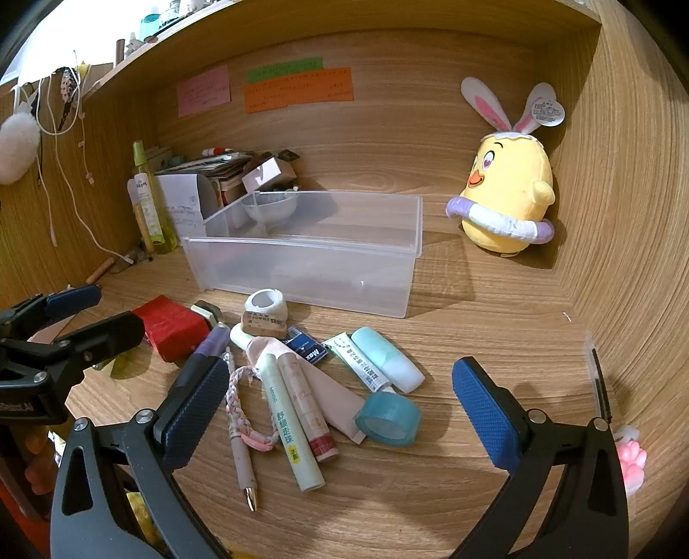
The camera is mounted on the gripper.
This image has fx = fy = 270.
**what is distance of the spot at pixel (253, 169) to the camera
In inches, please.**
The spot at pixel (253, 169) sits about 15.9 inches away.

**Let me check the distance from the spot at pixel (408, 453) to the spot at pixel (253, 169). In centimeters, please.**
I get 44.3 centimeters.

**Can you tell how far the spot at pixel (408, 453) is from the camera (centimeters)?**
It's about 14.4 centimeters away.

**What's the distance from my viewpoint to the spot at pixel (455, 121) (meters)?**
Somewhere near 0.343 meters.

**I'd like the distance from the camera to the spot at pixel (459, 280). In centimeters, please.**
29.3 centimeters or so.

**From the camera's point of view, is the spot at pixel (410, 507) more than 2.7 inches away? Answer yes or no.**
yes

